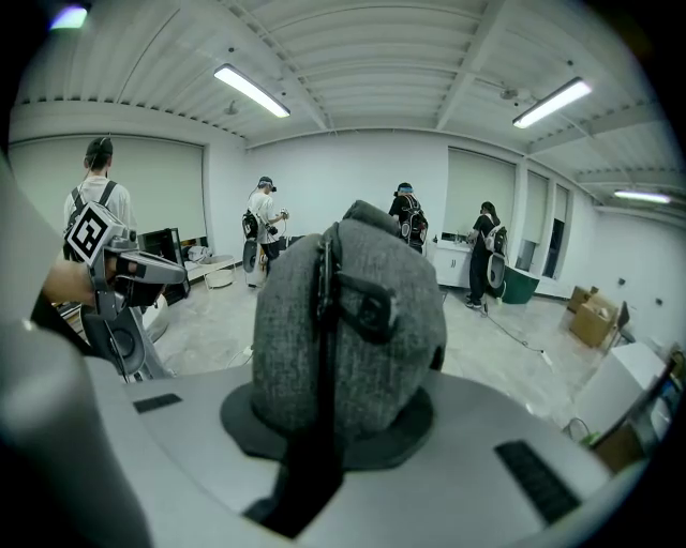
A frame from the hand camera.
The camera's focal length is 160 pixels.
[request] Estimate the real-world distance between the point at (235, 157) and the point at (249, 245).
[reply] about 1.98 m
[request] Find the distance between the point at (249, 245) and the camera.
[reply] about 1.87 m
[request] Checking: how far is the point at (316, 138) from my camera right now?
[reply] about 2.23 m
[request] How much is the distance from the point at (316, 138) to the point at (276, 168)?
[reply] about 0.90 m
[request] What distance is the point at (276, 168) from the camera at?
[reply] about 2.54 m
[request] What's the z-distance of the point at (266, 152) from the camera?
[reply] about 2.47 m
[request] Depth of the point at (235, 157) from the viewer?
[reply] about 2.30 m
